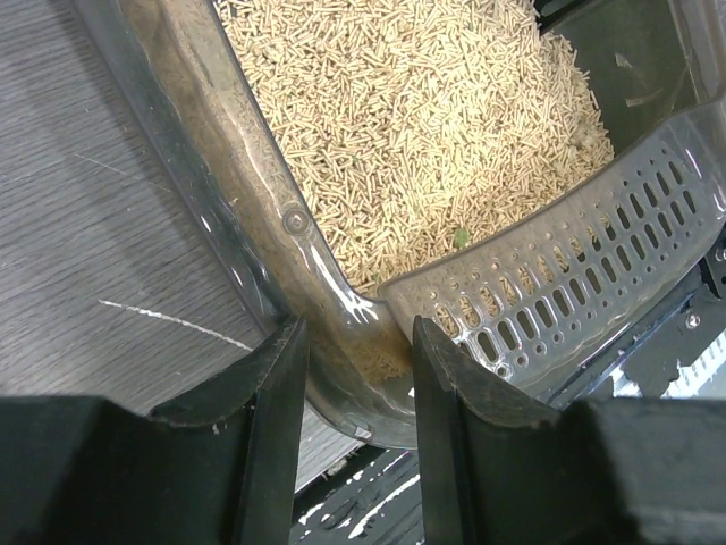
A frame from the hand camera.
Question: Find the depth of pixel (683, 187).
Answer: 20.8 centimetres

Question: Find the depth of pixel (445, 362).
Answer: 10.0 centimetres

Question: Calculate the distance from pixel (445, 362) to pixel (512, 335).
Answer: 8.0 centimetres

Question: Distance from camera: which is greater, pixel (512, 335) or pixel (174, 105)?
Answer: pixel (512, 335)

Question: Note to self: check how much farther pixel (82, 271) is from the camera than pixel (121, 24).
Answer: 5.8 centimetres

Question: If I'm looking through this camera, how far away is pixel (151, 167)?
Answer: 19.1 centimetres

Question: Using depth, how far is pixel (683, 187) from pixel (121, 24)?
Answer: 23.8 centimetres

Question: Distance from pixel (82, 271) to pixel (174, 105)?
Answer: 9.5 centimetres

